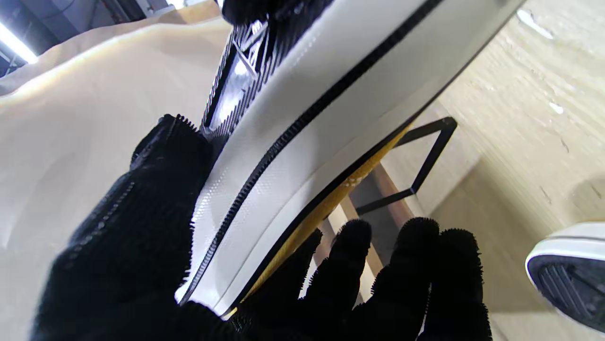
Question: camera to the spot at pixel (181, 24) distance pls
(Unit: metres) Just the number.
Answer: 0.789

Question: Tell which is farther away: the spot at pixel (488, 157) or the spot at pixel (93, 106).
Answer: spot at pixel (93, 106)

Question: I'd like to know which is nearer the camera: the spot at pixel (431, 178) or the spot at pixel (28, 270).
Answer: spot at pixel (431, 178)

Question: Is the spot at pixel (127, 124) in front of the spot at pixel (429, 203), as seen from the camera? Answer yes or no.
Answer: No.

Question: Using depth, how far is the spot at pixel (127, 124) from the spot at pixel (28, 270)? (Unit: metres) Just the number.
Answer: 0.384

